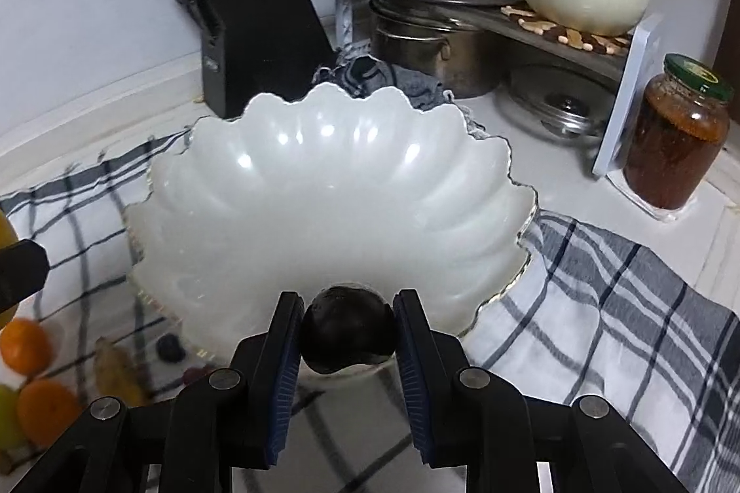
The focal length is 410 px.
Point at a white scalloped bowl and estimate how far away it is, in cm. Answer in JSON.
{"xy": [328, 187], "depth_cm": 36.4}
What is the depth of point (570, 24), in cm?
34.5
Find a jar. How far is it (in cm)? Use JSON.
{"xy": [685, 120], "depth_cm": 26.8}
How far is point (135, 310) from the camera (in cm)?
27.1
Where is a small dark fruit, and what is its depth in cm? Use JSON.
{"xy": [346, 326], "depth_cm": 10.4}
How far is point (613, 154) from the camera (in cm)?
34.4
